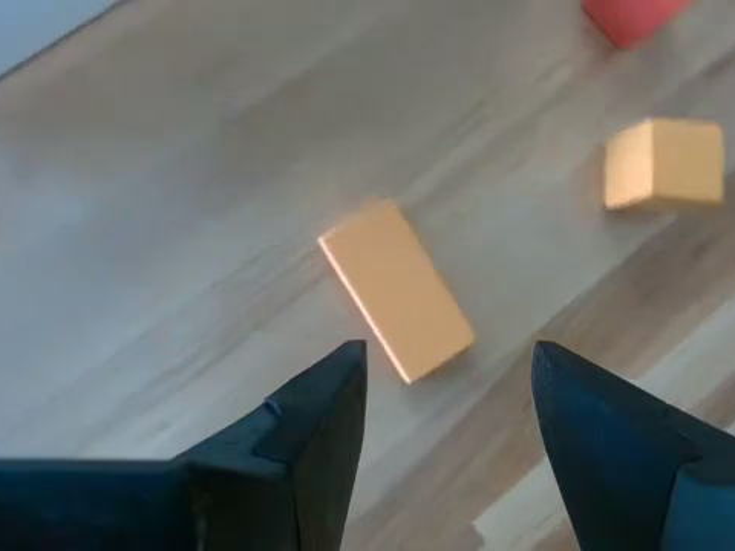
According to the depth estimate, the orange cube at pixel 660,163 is 6.7 in from the camera.
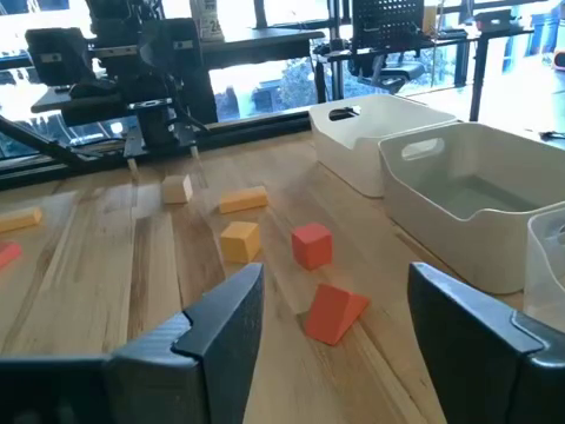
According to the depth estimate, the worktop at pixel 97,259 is 16.7 in from the camera.
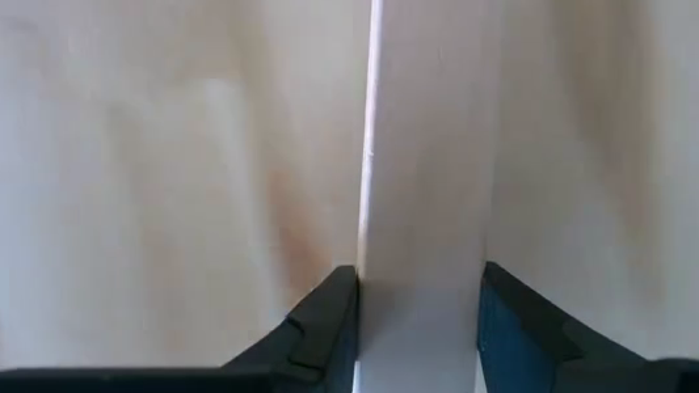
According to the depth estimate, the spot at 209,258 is 5.1 in from the camera.
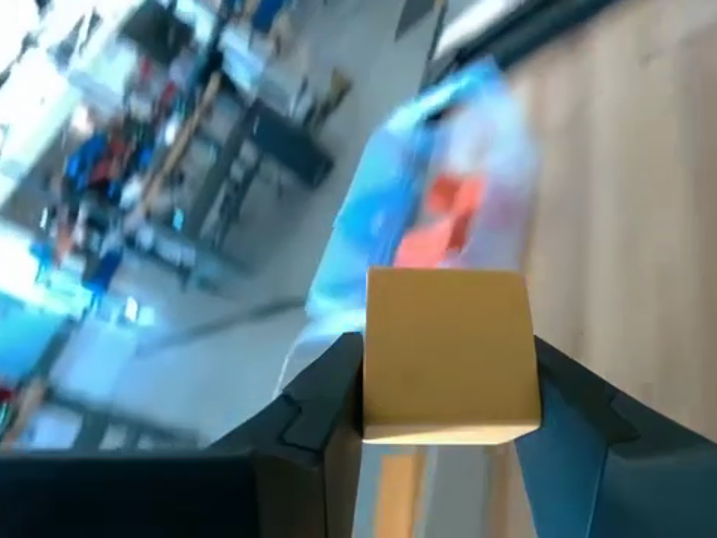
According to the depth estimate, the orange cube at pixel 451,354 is 3.4 in from the camera.
